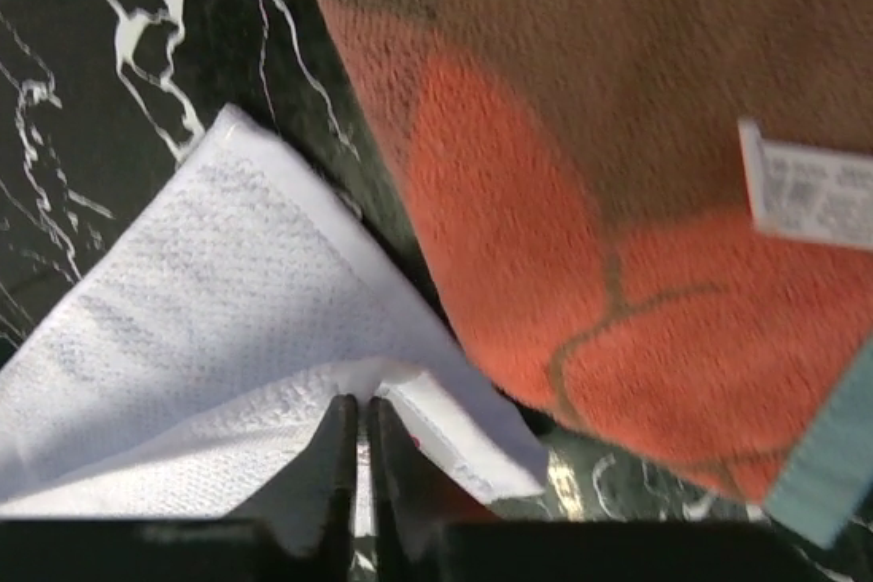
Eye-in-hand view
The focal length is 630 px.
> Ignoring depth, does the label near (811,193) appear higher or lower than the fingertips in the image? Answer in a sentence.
The label near (811,193) is higher in the image.
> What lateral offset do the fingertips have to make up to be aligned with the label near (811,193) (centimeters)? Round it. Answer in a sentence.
The lateral move that lines the hand up with the label near (811,193) is 8 centimeters right.
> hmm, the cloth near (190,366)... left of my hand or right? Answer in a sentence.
The cloth near (190,366) is positioned to the gripper's left.
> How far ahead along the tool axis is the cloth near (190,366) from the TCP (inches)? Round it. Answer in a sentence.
The gripper's remaining advance to be level with the cloth near (190,366) is 2 inches.
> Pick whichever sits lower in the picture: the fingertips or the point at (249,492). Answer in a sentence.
In the picture, the point at (249,492) appears lower than the fingertips.
